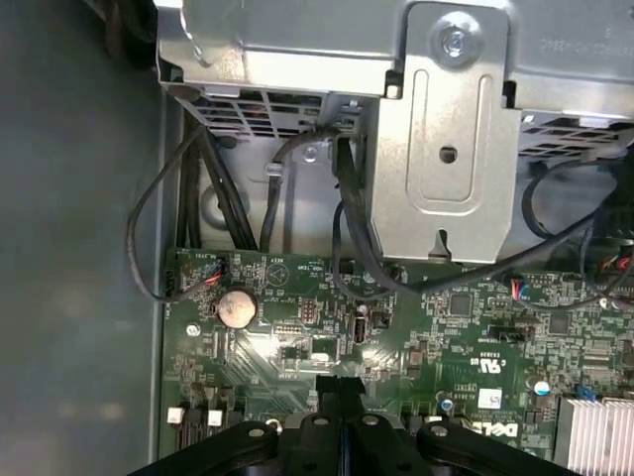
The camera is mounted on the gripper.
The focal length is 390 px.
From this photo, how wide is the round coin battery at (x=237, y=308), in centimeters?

approximately 2.2 centimeters

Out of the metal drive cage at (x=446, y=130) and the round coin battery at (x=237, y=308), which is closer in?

the metal drive cage

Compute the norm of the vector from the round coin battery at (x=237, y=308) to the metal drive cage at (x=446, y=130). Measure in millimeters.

approximately 137 millimeters

